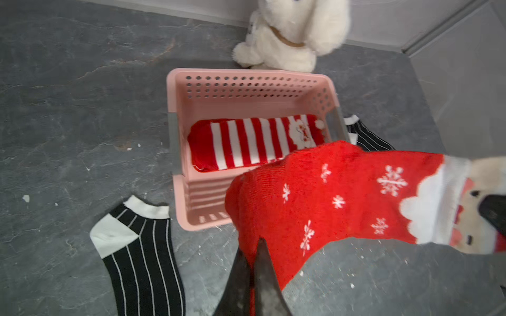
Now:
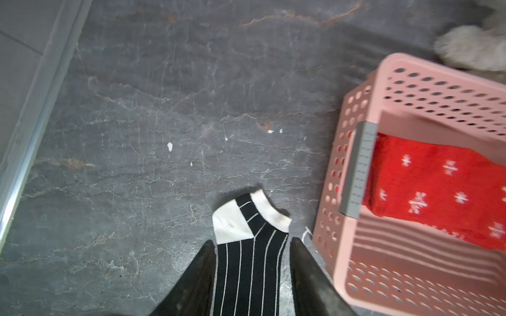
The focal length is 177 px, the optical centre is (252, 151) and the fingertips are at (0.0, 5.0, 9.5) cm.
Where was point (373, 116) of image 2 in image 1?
[171, 108]
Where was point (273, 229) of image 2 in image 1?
[153, 220]
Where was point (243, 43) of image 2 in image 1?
[82, 91]
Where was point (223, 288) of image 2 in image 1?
[121, 295]
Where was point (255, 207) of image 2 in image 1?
[132, 211]
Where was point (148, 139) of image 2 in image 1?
out of view
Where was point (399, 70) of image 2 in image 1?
[188, 78]
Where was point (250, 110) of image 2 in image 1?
[105, 139]
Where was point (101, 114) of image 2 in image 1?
out of view
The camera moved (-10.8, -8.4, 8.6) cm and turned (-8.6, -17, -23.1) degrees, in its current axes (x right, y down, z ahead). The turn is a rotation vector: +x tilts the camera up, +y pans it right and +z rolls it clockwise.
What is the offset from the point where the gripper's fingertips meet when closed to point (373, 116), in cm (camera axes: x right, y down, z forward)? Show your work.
Match in image 1: (171, 108)
Lens distortion: small
Corrected for the turn = (171, 108) rotated by (8.6, 17, 23.1) degrees = (252, 65)
Disparity in x = 252 - 373 = -121 px
Pixels from centre = 252 - 252 = 0 px
Depth = (focal length × move right - pixels from centre × move ahead) / disparity = (177 × (-10.8) - 0 × 8.6) / (-121) = (-1911.6 - 0) / (-121) = -1911.6 / (-121) = 15.8 cm
Right of the camera ≈ 10.8 cm
Down from the camera ≈ -2.9 cm
From the fingertips = (right, down, depth) - fingertips = (10.8, -2.9, 15.8) - (0.0, 5.0, 9.5) = (10.8, -7.9, 6.3) cm
Is that point where the fingertips would close? no
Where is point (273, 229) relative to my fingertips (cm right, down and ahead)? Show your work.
Match in image 1: (153, 220)
Lens distortion: small
Corrected for the turn = (153, 220) rotated by (8.6, 17, 23.1) degrees = (204, 157)
Disparity in y = 157 - 229 = -72 px
Pixels from centre = 157 - 151 = 6 px
Depth = (focal length × move down - pixels from centre × move ahead) / disparity = (177 × (-8.4) - 6 × 8.6) / (-72) = (-1486.8 - 51.6) / (-72) = -1538.4 / (-72) = 21.4 cm
Right of the camera ≈ 2.6 cm
Down from the camera ≈ 8.9 cm
From the fingertips = (right, down, depth) - fingertips = (2.6, 8.9, 21.4) - (0.0, 5.0, 9.5) = (2.6, 3.9, 11.9) cm
Is that point where the fingertips would close? no
